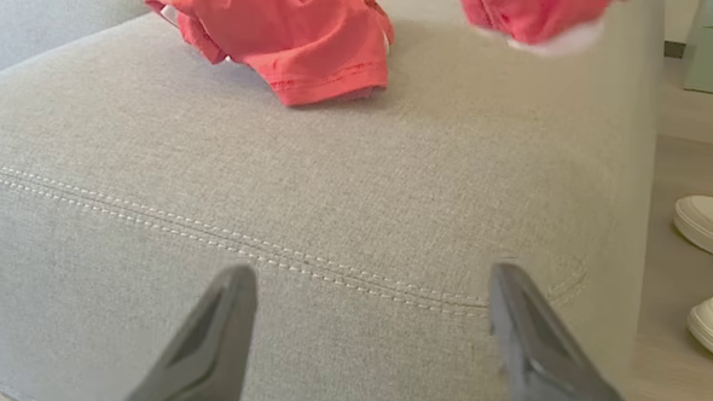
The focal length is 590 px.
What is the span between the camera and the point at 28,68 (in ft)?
1.629

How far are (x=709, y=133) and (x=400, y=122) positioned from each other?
113.4 centimetres

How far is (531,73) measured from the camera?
0.476m

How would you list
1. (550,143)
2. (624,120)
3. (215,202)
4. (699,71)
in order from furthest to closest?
(699,71), (624,120), (550,143), (215,202)

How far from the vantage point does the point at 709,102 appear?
1.399 metres

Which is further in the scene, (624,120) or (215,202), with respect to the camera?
(624,120)

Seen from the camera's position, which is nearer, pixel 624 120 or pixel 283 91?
pixel 283 91

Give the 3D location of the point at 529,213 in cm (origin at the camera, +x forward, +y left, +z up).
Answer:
(34.2, -10.1, -0.7)

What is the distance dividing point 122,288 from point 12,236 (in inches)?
3.74

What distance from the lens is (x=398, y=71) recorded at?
17.97 inches

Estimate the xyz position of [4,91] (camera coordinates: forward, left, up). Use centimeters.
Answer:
(46.5, 26.9, 8.3)

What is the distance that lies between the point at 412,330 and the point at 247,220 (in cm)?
11.4

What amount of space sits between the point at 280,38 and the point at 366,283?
19.3cm

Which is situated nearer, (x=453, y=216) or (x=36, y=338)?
(x=453, y=216)

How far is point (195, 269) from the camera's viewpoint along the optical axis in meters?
0.349

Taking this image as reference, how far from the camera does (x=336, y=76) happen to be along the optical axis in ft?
1.331

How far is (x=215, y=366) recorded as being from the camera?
0.279 feet

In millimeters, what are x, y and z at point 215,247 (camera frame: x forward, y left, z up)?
(344, 81, -27)

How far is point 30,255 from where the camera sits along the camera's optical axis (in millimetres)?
402

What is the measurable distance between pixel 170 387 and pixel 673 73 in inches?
67.03

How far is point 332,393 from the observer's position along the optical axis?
33.0cm

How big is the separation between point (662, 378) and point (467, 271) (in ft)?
1.713

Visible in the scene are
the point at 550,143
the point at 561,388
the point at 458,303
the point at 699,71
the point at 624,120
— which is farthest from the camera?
the point at 699,71
